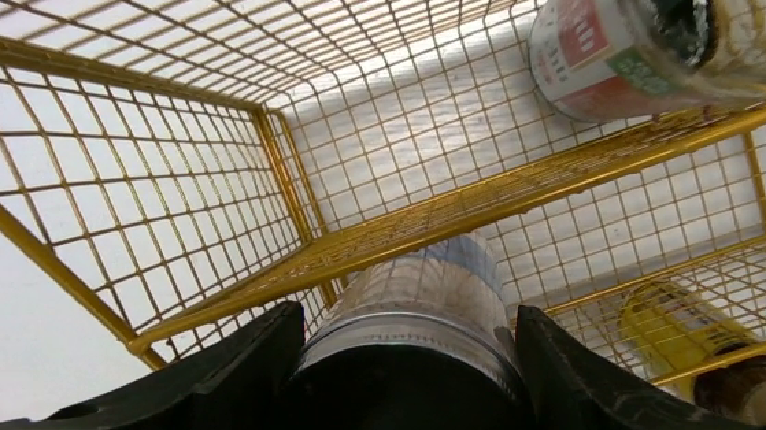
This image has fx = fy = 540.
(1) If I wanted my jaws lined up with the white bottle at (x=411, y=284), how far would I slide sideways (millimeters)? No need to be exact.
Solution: Probably 1 mm right.
